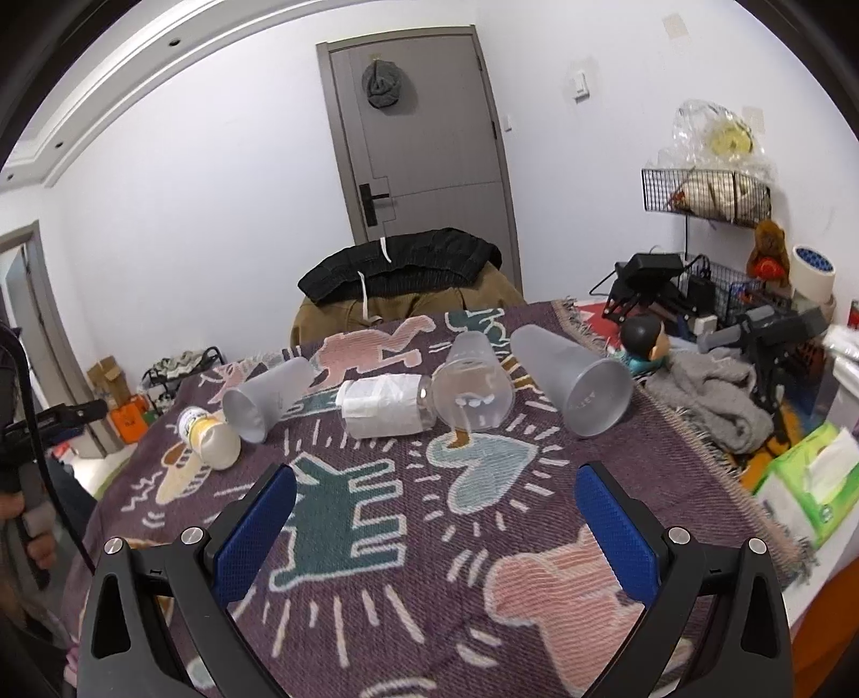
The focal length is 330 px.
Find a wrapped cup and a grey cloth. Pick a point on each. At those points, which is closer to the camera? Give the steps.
Wrapped cup: at (384, 406), depth ≈ 34.3 cm
Grey cloth: at (709, 400), depth ≈ 26.8 cm
Depths: 26.8 < 34.3
Answer: grey cloth
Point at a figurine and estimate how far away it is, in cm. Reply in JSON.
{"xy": [645, 339], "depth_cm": 34.1}
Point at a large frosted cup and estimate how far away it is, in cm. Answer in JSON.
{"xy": [572, 387], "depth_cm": 28.4}
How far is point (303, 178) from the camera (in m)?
1.434
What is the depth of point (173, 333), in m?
1.655
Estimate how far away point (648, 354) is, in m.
0.344
